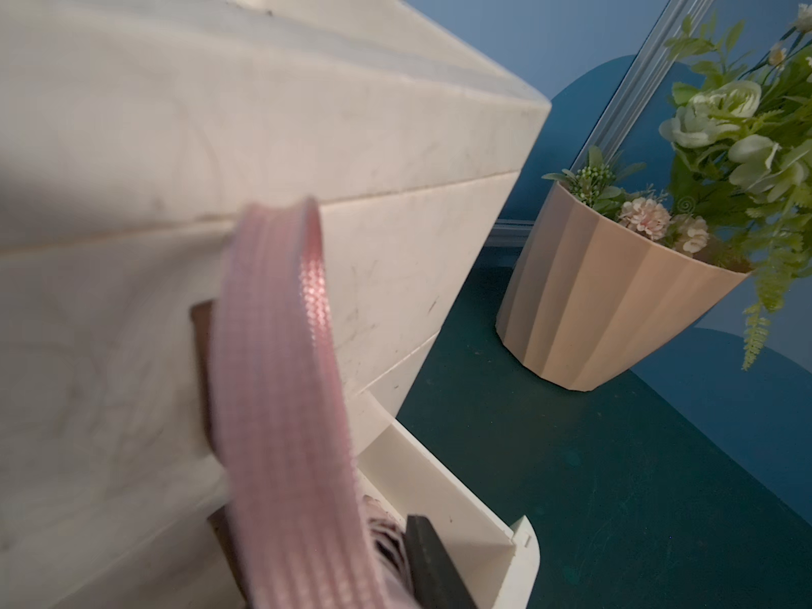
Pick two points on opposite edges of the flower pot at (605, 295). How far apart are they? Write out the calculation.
True size ≈ 16.1 cm
Edge pixels: (573, 389), (646, 238)
Apparent size = √((646 - 573)² + (389 - 238)²) = 168 px
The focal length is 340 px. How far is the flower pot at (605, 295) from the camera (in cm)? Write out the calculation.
Depth = focal length · true size / apparent size = 340 · 16.1 / 168 = 32.6 cm
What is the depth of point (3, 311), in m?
0.041
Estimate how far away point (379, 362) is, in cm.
13.3
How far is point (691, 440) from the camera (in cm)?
38.2
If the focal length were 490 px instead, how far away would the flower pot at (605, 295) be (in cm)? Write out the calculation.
Depth = focal length · true size / apparent size = 490 · 16.1 / 168 = 47.0 cm
